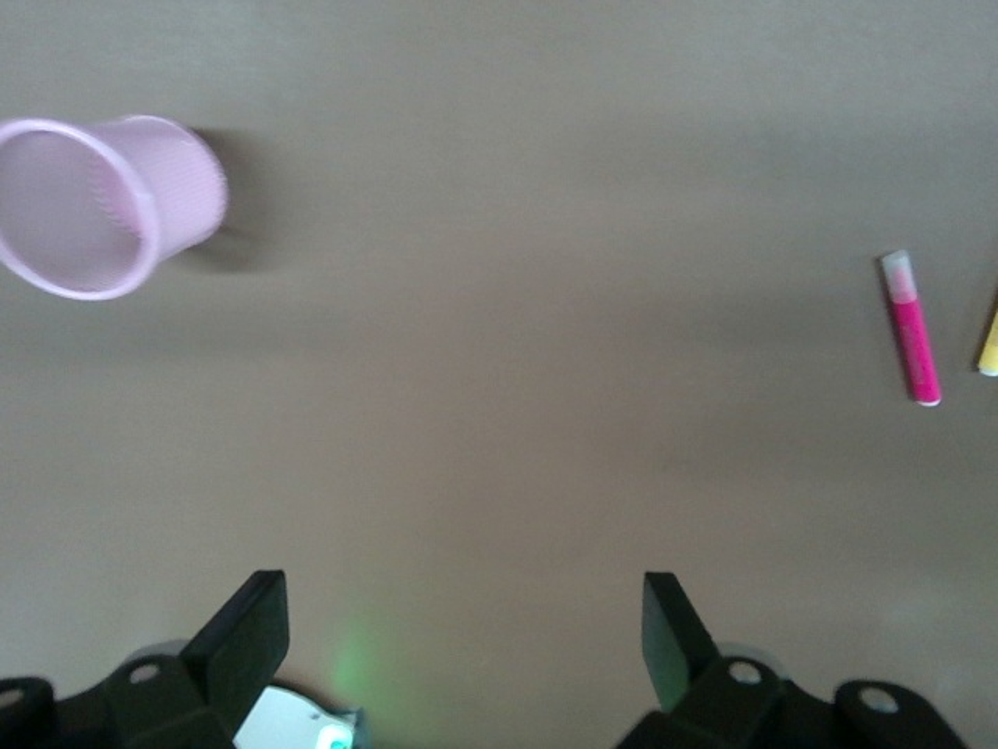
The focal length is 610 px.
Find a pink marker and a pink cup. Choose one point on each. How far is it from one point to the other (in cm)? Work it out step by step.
Pink marker: at (913, 331), depth ≈ 43.4 cm
Pink cup: at (105, 198), depth ≈ 37.9 cm
Difference in the image plane ≈ 55.4 cm
Depth difference = 43.4 − 37.9 = 5.5 cm
Distance = √(difference in the image plane² + depth difference²) = √(55.4² + 5.5²) = 55.7 cm
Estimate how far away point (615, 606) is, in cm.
56.1
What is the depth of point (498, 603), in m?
0.557
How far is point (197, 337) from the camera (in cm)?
43.3
